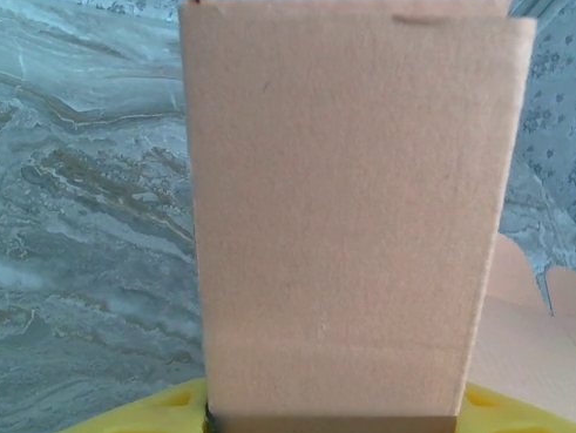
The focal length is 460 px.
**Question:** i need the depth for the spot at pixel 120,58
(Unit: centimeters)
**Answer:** Roughly 39.6 centimeters.

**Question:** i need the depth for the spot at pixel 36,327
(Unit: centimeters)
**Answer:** Roughly 23.4 centimeters.

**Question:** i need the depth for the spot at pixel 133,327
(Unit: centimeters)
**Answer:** Roughly 25.5 centimeters.

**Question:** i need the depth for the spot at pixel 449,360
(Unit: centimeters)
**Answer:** Roughly 6.4 centimeters.

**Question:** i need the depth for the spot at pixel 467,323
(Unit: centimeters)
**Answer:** Roughly 6.2 centimeters.

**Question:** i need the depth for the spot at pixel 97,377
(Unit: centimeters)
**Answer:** Roughly 23.1 centimeters.

